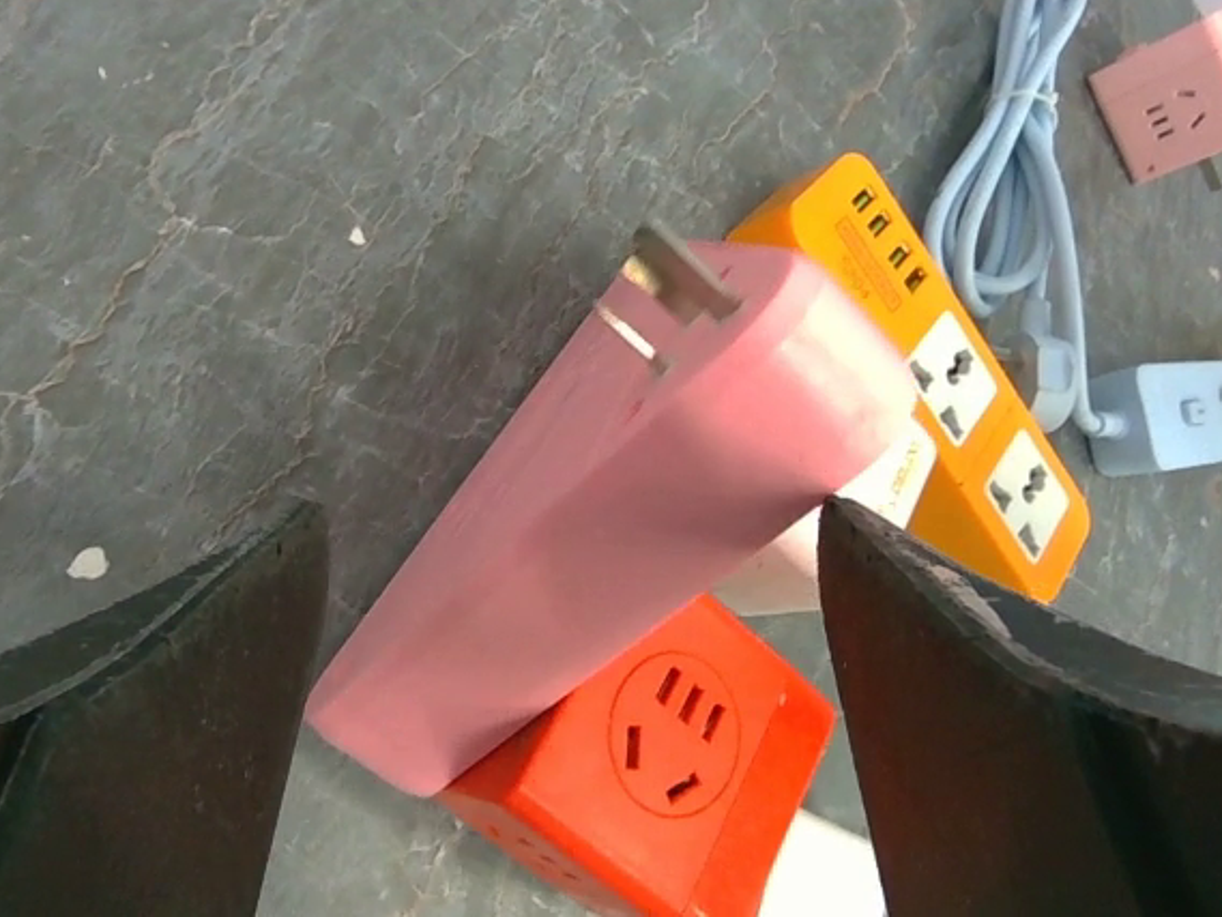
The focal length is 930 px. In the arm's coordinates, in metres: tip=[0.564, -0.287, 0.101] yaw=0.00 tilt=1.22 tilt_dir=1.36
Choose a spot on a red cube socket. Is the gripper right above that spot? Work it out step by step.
Red cube socket: pixel (638, 793)
Where the gripper would land: (569, 520)
Gap right in the image ≈ 0.031 m
Gap up in the image ≈ -0.046 m
Image right, in the arm's axes = (cos(yaw), sin(yaw)) = (cos(0.00), sin(0.00)) = (1.000, 0.000)
Image up, in the arm's axes = (-sin(yaw), cos(yaw)) = (0.000, 1.000)
Move = gap right × image right + gap up × image up = 0.031 × (1.000, 0.000) + (-0.046) × (0.000, 1.000) = (0.031, -0.046) m
New position = tip + move = (0.564, -0.287) + (0.031, -0.046) = (0.595, -0.333) m
Length of the move = √(0.031² + (-0.046)²) = 0.055 m
Lined up (within 0.02 m)? 0.055 ≥ 0.02, so no
